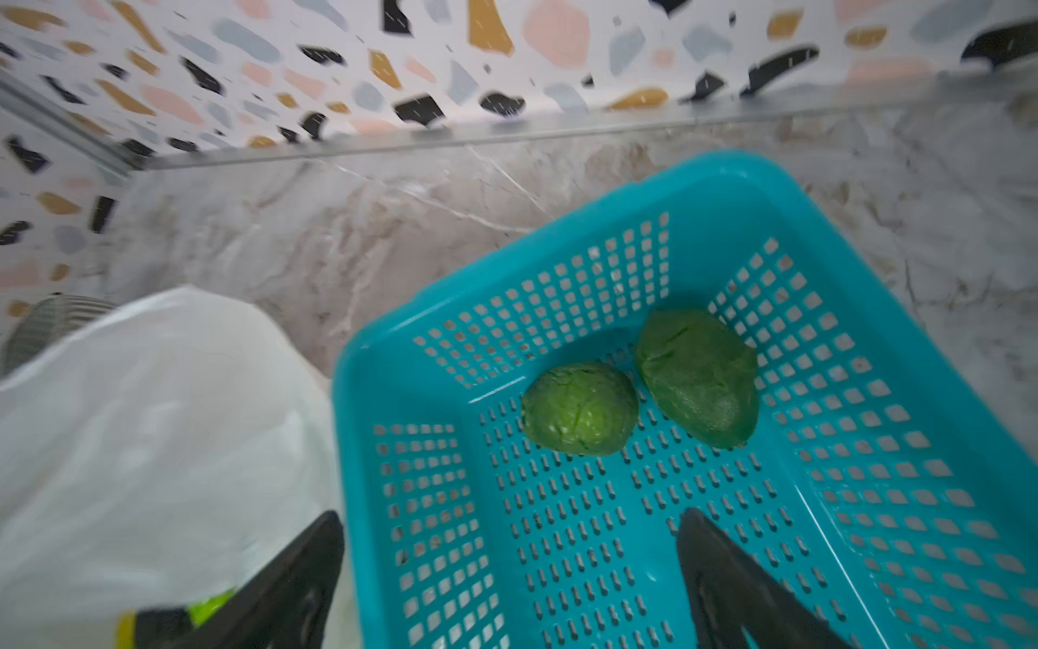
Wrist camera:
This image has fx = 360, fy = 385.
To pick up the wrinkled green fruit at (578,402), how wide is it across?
7.0 centimeters
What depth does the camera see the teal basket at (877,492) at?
17.3 centimeters
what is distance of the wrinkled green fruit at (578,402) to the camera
21.8 centimeters
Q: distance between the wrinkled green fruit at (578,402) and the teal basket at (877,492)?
14.6 centimeters
